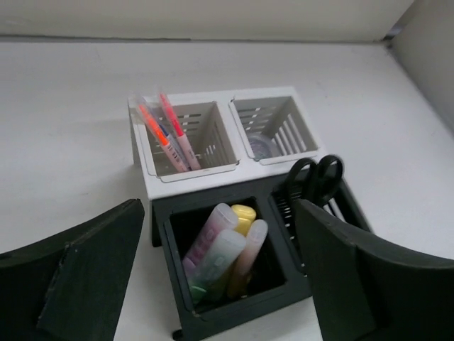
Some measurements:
Q: How far am I from the yellow highlighter at (246,214), measured at the fingertips?
A: 4.1 cm
B: 8.8 cm
A: B
Q: how far to the black-handled scissors from the fingertips
A: 14.3 cm
B: 10.0 cm
A: A
Q: distance from camera to the pink highlighter at (181,138)?
A: 27.8 cm
B: 46.7 cm
C: 16.6 cm
D: 78.2 cm
A: A
Q: Does the pink highlighter at (181,138) lie left or right of the jaws?
A: right
B: left
A: B
